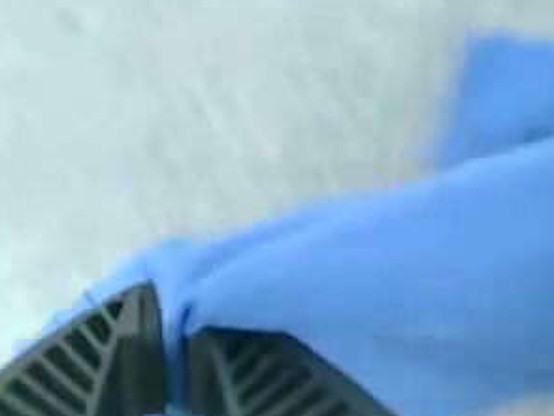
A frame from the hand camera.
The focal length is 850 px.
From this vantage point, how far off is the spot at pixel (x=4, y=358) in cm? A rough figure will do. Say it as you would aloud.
forty-one centimetres
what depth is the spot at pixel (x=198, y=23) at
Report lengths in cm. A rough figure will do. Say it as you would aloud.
forty-five centimetres
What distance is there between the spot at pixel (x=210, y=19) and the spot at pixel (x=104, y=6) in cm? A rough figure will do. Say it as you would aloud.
seven centimetres
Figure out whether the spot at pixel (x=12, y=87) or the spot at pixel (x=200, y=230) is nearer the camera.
the spot at pixel (x=200, y=230)
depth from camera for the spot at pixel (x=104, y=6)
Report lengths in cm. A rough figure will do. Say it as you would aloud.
forty-seven centimetres
